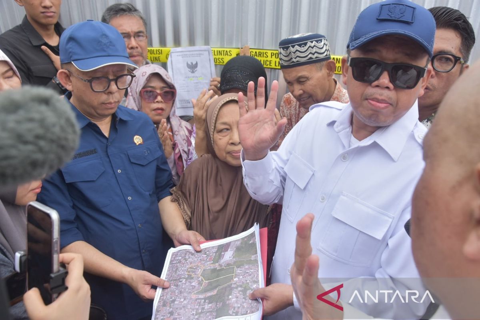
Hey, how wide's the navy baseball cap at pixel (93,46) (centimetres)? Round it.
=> About 19 centimetres, judging by the image.
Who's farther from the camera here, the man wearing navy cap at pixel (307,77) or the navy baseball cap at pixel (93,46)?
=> The man wearing navy cap is deeper.
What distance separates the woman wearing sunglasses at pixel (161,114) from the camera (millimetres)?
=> Close to 1673 millimetres.
